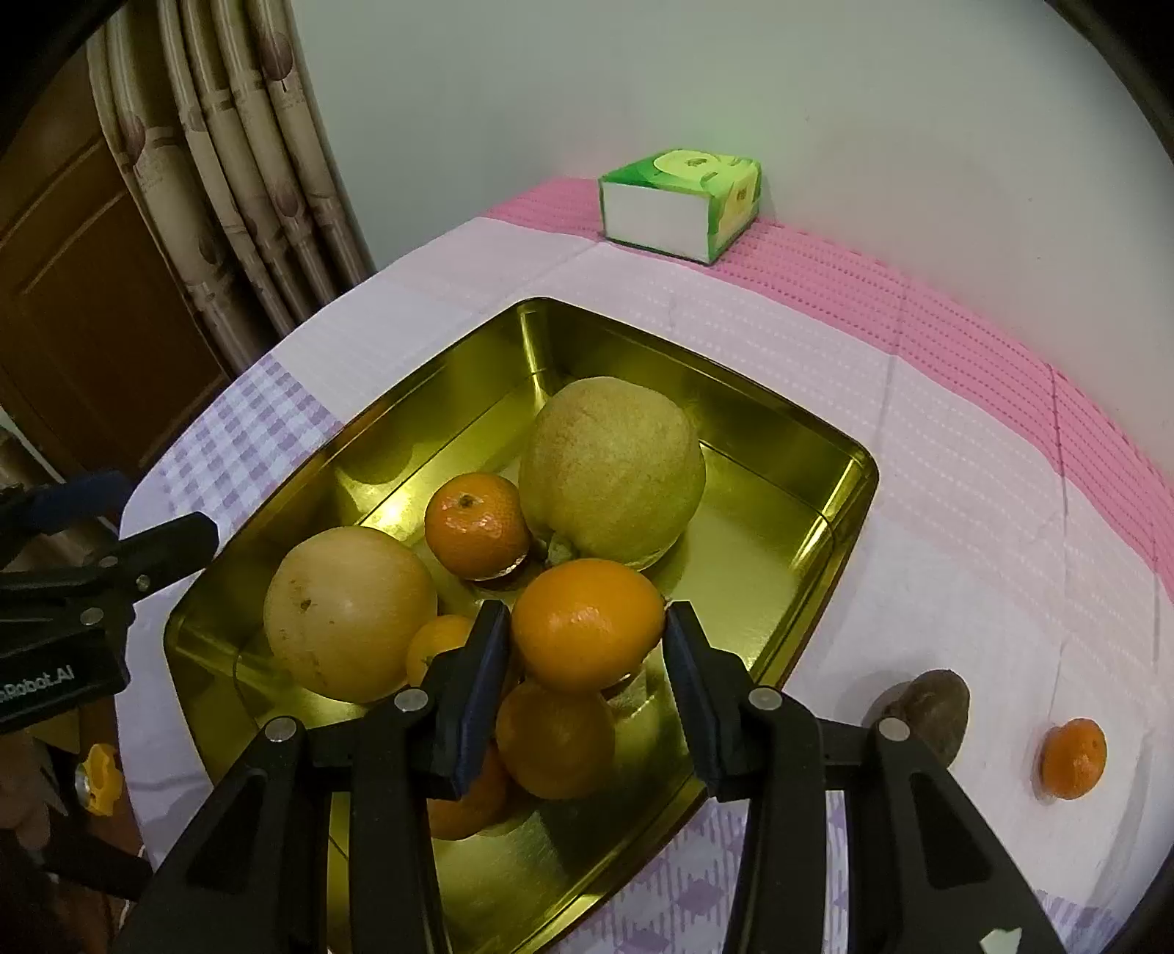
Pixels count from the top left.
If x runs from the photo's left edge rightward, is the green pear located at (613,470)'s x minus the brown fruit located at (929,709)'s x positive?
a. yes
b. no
b
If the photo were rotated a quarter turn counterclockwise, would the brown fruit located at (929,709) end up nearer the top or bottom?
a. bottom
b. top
b
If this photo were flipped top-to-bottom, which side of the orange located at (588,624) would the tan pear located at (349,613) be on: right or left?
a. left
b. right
a
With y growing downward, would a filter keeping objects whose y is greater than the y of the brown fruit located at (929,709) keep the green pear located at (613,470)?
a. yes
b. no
b
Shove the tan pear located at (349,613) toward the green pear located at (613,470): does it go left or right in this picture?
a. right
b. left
a
